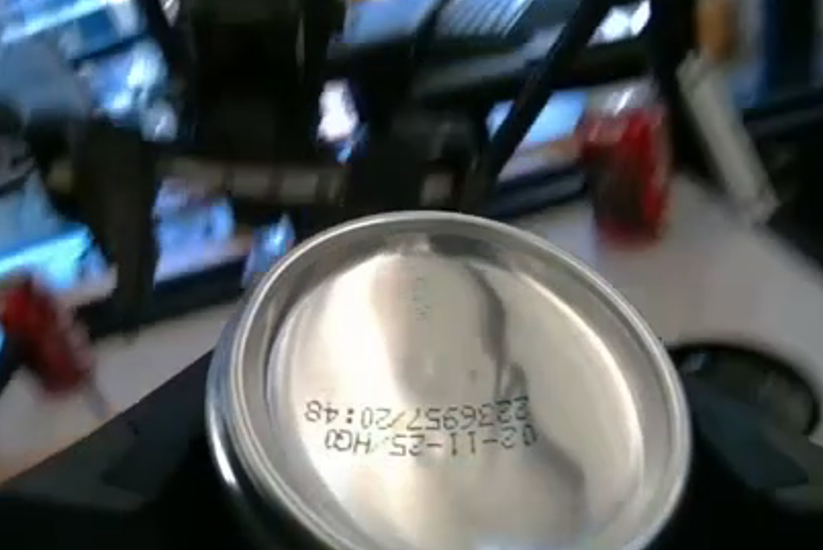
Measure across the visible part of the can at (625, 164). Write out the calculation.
True size ≈ 6.1 cm
Endpoints: (587, 170), (670, 158)
Size in pixels = sqrt((670 - 587)^2 + (170 - 158)^2) = 84 px
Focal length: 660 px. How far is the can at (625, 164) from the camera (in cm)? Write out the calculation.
Distance = focal length * true size / size in pixels = 660 * 6.1 / 84 = 47.9 cm
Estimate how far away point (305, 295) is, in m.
0.084
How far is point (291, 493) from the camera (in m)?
0.065
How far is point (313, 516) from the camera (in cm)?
6.4
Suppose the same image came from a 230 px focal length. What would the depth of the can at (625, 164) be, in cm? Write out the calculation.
Distance = focal length * true size / size in pixels = 230 * 6.1 / 84 = 16.7 cm
